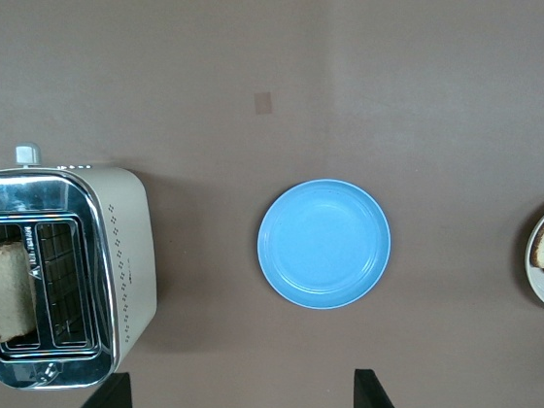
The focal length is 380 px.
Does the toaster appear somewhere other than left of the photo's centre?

no

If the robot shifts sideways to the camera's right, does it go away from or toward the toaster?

away from

